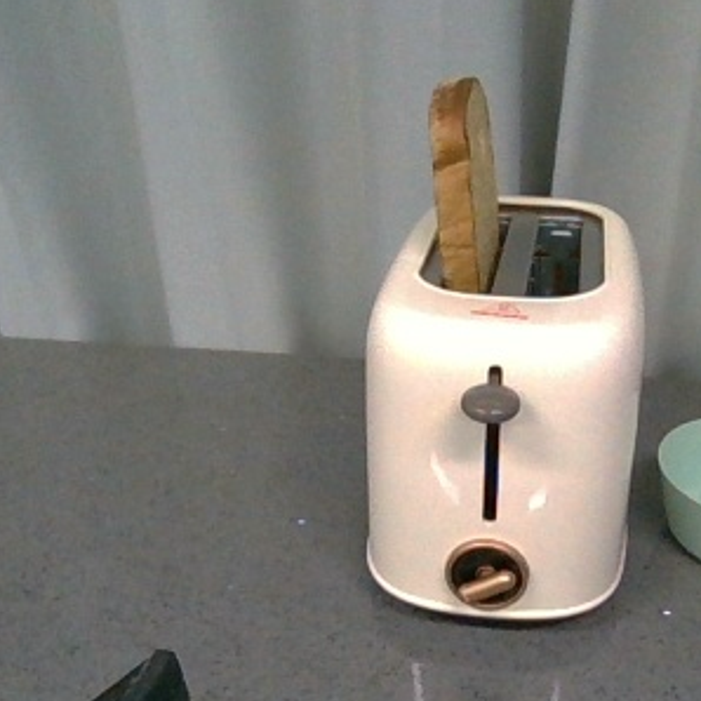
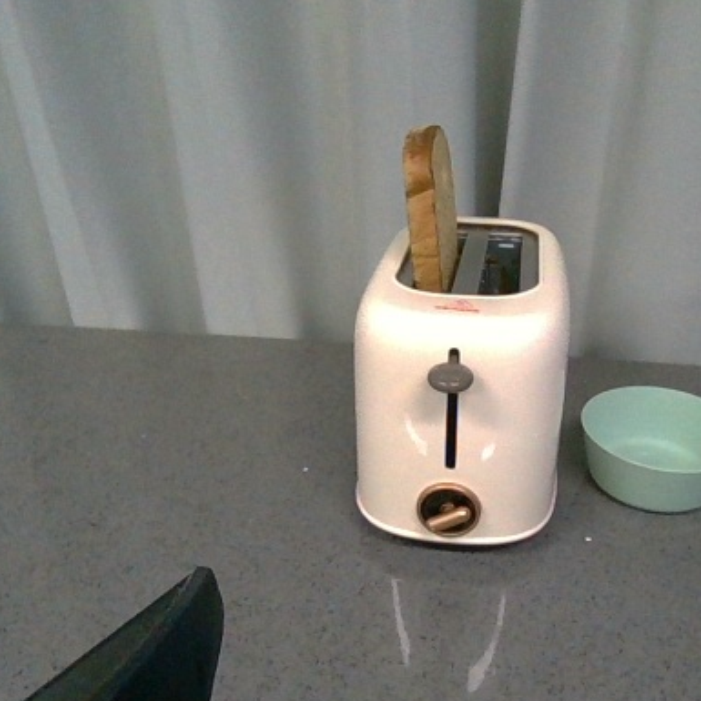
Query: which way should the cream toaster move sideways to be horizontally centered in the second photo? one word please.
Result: Left
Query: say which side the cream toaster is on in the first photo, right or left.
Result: Right
